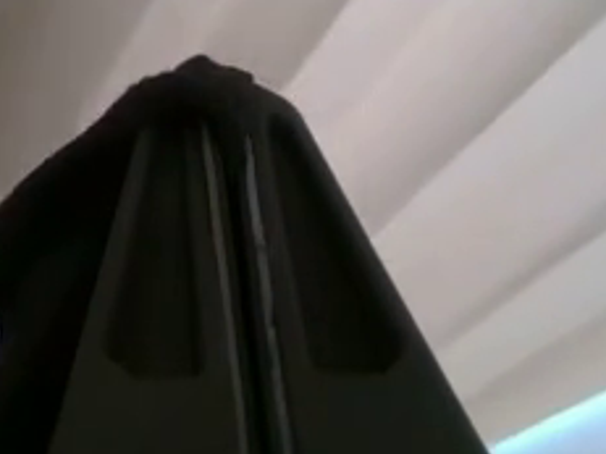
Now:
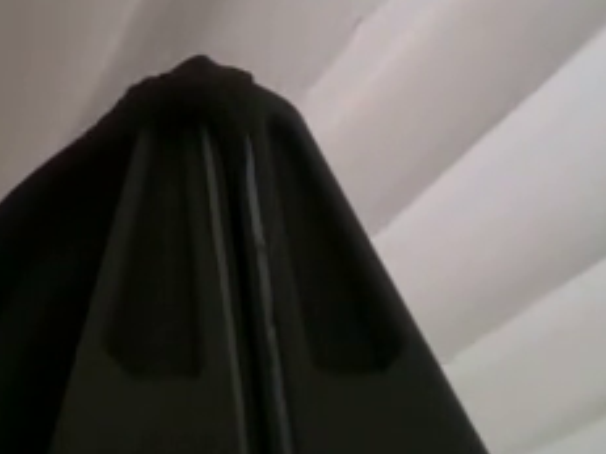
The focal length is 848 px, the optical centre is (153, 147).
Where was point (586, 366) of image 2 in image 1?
[487, 252]
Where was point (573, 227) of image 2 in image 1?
[449, 100]
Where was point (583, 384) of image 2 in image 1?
[488, 272]
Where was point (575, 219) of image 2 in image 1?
[450, 91]
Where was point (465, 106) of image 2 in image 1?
out of view
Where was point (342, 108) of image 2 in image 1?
out of view
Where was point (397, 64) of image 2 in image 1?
out of view
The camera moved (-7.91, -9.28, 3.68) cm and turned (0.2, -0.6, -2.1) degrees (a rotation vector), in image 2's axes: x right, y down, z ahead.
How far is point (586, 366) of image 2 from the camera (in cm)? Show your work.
Same point in image 1: (487, 252)
Lens distortion: small
With the camera's turn undone = (487, 252) rotated by (-0.2, 0.6, 2.1) degrees = (493, 268)
Shift in y = 268 − 366 = -98 px
Pixels from centre = 268 − 147 = 121 px
Depth = (focal length × move down − pixels from centre × move ahead) / shift = (848 × (-9.28) − 121 × 3.68) / (-98) = (-7869.44 − 445.28) / (-98) = -8314.72 / (-98) = 84.8 cm
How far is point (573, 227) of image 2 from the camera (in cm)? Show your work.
Same point in image 1: (449, 100)
Lens distortion: small
With the camera's turn undone = (449, 100) rotated by (-0.2, 0.6, 2.1) degrees = (460, 114)
Shift in x = 460 − 573 = -113 px
Pixels from centre = 460 − 153 = 307 px
Depth = (focal length × move right − pixels from centre × move ahead) / shift = (848 × (-7.91) − 307 × 3.68) / (-113) = (-6707.68 − 1129.76) / (-113) = -7837.44 / (-113) = 69.4 cm
